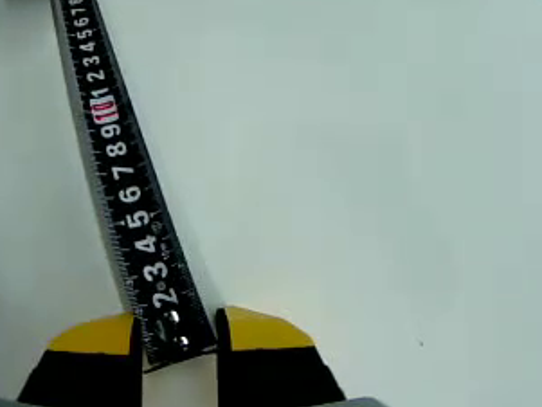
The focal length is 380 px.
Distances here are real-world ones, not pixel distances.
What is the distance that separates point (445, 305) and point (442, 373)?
30mm

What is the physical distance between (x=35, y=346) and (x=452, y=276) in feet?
0.569

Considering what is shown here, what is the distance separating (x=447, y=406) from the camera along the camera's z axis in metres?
0.137

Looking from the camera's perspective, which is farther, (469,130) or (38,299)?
(469,130)

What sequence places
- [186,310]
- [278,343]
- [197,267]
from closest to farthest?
[278,343] < [186,310] < [197,267]

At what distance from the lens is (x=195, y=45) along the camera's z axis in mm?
175

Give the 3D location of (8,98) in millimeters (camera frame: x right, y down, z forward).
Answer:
(-128, -49, 149)

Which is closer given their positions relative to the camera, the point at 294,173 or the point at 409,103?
the point at 294,173

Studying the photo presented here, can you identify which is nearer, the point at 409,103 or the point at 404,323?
the point at 404,323

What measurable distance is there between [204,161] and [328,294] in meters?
0.074

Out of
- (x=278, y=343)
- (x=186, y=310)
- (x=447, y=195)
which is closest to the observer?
(x=278, y=343)

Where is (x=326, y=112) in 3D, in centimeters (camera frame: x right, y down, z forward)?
(2.7, -4.1, 17.3)

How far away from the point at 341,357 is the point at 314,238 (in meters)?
0.049

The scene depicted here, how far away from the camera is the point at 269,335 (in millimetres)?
97

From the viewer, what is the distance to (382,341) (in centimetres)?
14.3

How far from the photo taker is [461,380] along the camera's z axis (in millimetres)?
142

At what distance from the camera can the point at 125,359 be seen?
0.081 metres

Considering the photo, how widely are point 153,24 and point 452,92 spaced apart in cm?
17.0

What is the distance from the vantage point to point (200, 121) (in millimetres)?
161

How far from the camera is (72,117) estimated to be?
152 millimetres

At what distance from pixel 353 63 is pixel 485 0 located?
161 mm

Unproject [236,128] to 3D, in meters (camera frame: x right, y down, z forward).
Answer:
(-0.015, -0.032, 0.163)

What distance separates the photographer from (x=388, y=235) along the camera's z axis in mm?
158
